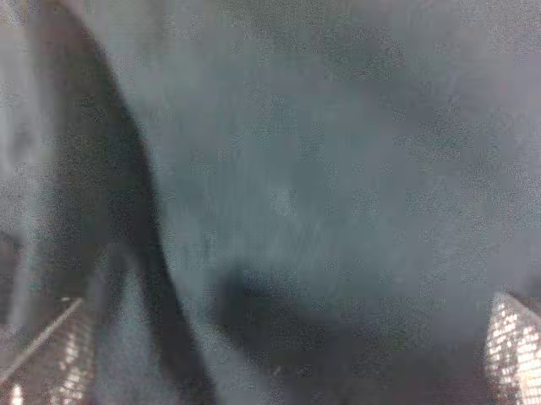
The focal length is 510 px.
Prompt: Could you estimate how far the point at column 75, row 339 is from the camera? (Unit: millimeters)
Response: It's 114 mm away.

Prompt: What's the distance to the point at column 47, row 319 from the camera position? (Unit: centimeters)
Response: 10.4 cm, roughly.

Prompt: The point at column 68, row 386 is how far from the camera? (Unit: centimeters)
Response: It's roughly 11.0 cm from the lens.

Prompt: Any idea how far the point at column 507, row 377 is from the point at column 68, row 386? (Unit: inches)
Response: That's roughly 3.9 in.

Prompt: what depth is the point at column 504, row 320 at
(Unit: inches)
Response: Approximately 4.8 in.

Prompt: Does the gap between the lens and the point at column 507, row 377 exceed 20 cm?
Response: No

